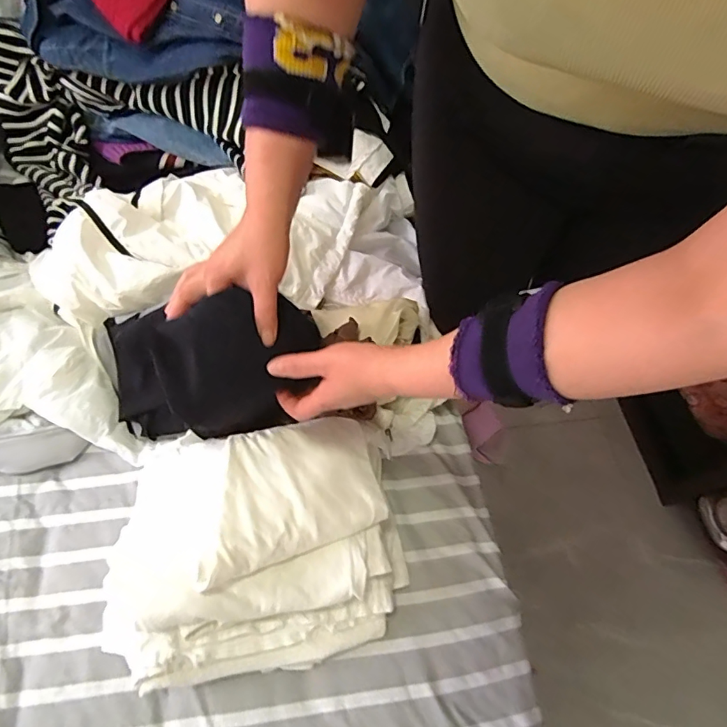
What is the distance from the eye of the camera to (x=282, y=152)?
398 millimetres

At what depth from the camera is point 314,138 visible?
1.333 feet

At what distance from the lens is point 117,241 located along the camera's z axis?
2.096 ft

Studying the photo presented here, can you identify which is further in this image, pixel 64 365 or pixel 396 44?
pixel 396 44

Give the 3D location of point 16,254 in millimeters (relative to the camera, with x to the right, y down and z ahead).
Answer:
(-527, -165, 719)

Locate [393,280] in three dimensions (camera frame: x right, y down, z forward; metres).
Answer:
(0.043, -0.117, 0.668)

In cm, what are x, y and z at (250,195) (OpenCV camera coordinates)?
(-10.0, -15.0, 42.2)

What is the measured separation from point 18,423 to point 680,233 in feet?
2.452

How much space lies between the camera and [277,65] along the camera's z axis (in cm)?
37.2

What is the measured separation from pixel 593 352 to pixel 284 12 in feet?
1.075

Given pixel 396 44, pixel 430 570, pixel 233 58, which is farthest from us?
pixel 396 44

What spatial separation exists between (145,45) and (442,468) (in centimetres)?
72.2

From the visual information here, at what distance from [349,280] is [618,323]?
1.440 feet

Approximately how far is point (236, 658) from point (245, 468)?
183 millimetres

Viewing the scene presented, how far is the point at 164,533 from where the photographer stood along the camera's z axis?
1.628 feet

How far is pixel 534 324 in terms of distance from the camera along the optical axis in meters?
0.307

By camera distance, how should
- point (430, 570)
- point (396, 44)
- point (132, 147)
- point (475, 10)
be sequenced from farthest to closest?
point (132, 147), point (396, 44), point (430, 570), point (475, 10)

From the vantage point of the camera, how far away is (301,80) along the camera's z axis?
0.377 meters

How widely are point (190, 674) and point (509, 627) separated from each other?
345 millimetres

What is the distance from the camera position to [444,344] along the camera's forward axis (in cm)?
35.9

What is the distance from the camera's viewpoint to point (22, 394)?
58.3 cm

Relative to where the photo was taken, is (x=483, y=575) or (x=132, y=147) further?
(x=132, y=147)
